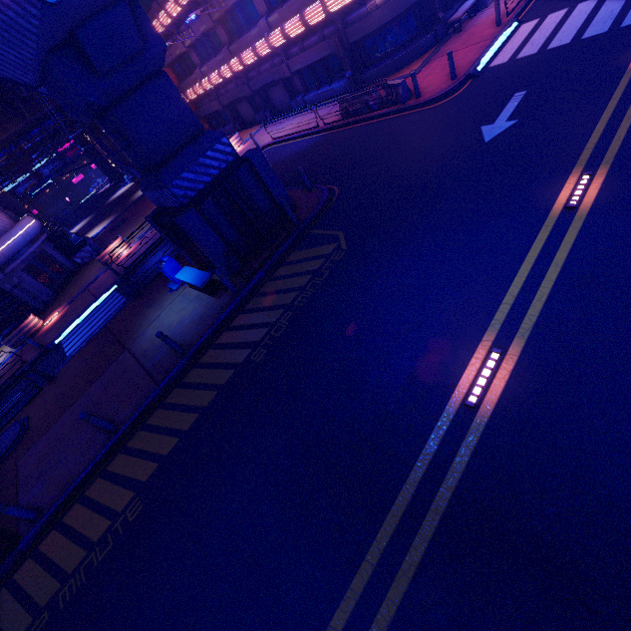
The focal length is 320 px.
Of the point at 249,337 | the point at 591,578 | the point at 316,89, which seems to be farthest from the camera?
the point at 316,89

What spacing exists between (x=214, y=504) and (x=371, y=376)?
13.6ft

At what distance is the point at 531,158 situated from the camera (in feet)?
28.1

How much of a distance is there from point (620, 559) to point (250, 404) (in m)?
6.58

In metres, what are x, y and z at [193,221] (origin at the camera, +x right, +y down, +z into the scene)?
(-4.04, -3.10, 10.60)

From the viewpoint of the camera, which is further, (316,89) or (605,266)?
(316,89)

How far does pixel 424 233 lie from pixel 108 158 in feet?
174

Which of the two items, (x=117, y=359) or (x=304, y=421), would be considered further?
(x=117, y=359)

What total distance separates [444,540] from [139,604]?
5.76m

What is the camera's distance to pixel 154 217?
1270 cm

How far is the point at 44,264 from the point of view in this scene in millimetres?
23787

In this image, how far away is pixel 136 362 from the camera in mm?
11467

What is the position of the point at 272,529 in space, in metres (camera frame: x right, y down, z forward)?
(-0.76, 3.80, 5.64)

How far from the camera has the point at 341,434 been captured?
617 cm

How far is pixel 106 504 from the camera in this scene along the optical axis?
7.97 metres

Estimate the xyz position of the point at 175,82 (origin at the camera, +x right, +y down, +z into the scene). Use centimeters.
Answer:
(-1333, -2226, 3052)

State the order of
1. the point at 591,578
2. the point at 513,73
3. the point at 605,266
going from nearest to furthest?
the point at 591,578, the point at 605,266, the point at 513,73

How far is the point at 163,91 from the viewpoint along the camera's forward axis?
32.7ft

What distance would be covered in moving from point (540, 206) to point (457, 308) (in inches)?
131

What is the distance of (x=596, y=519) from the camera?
12.7ft

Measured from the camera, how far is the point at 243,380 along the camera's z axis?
846cm

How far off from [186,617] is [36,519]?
622 centimetres

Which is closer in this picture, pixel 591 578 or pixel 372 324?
pixel 591 578
